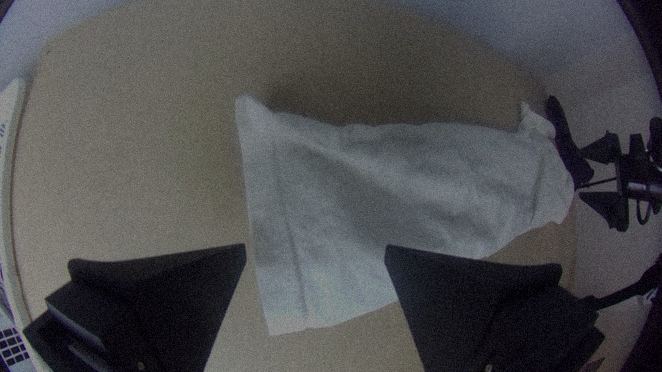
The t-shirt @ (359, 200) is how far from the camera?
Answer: 16.3 cm
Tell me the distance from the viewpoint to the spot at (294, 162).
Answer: 15.7 cm
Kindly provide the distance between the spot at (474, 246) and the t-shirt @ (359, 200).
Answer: 12.4 cm
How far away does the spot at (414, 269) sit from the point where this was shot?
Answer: 8.2 cm
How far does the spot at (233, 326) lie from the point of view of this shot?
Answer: 13.5 cm
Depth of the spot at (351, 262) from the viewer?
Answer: 15.1 cm
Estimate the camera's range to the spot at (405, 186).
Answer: 17.1 cm
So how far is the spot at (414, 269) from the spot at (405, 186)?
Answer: 10.0 cm
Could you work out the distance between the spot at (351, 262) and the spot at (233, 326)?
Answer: 9.2 cm
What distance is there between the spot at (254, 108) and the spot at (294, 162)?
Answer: 4.7 cm
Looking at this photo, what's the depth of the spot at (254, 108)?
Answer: 15.3 cm
